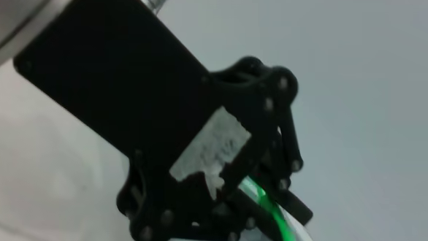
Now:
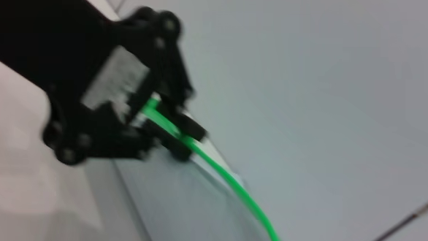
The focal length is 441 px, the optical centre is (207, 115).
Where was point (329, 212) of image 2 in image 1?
[375, 230]
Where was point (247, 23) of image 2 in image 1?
[292, 30]
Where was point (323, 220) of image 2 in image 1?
[367, 237]
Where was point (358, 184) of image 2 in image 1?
[408, 202]
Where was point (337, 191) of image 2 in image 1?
[384, 209]
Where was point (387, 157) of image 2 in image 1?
out of view
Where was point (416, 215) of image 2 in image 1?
out of view
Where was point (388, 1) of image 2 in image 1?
out of view
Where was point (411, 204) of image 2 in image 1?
out of view
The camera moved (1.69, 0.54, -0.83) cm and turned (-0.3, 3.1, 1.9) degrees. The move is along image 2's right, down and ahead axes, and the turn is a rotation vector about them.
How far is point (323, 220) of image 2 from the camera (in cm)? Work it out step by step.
Match in image 1: (367, 237)
Lens distortion: small
Without the rotation = (367, 237) rotated by (0.3, -3.1, -1.9) degrees = (344, 227)
Disparity in x = 344 - 323 = 21 px
Pixels from centre = 344 - 207 = 137 px
Depth = (focal length * move right - pixels from centre * move ahead) / disparity = (441 * 1.69 - 137 * (-0.83)) / 21 = (745.29 - (-113.71)) / 21 = 859 / 21 = 40.9 cm
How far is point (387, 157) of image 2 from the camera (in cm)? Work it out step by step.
Match in image 1: out of view, so can't triangulate
Depth ≈ 37.1 cm
